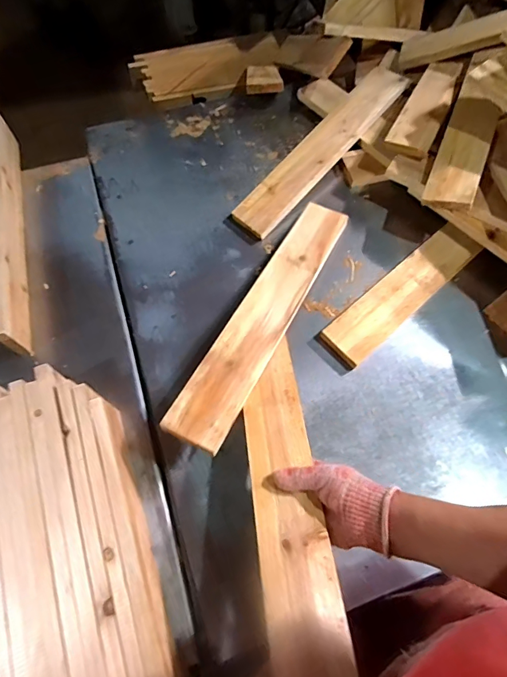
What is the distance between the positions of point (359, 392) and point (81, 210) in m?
0.638

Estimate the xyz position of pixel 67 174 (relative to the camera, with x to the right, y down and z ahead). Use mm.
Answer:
(-394, -347, 862)

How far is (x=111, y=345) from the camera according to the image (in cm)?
69.2

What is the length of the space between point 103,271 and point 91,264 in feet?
0.100

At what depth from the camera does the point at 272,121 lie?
94.2cm

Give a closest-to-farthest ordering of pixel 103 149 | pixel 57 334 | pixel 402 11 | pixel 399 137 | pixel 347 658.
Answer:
pixel 347 658 → pixel 57 334 → pixel 399 137 → pixel 103 149 → pixel 402 11

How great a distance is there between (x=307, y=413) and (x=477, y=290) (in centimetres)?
44.3

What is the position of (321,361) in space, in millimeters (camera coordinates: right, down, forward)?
(114, 38, 682)

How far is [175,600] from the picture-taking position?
53.5 cm

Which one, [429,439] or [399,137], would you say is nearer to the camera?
[429,439]

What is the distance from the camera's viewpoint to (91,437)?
1.785 feet

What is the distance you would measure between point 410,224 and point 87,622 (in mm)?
818

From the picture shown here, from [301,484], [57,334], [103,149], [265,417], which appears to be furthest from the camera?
[103,149]

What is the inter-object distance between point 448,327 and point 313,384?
0.261 m

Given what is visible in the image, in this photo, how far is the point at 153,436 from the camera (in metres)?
0.618

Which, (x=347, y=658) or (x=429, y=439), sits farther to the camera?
(x=429, y=439)

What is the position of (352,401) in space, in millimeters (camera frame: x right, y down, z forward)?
(158, 100, 647)

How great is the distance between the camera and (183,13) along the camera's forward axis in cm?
224.9

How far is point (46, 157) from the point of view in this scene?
1519 millimetres

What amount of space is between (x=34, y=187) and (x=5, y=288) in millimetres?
305

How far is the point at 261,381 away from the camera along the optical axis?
0.588m

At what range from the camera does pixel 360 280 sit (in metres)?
0.747
